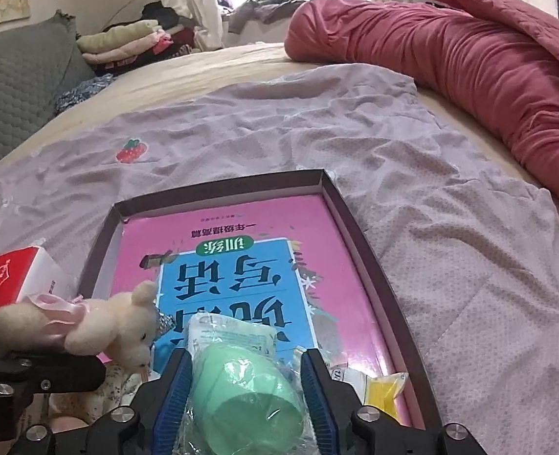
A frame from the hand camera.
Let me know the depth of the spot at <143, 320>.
14.1 cm
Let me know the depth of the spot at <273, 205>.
30.4 cm
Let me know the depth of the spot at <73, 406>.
10.7 cm
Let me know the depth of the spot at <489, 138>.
47.2 cm
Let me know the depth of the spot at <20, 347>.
8.0 cm
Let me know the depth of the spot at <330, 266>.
24.3 cm
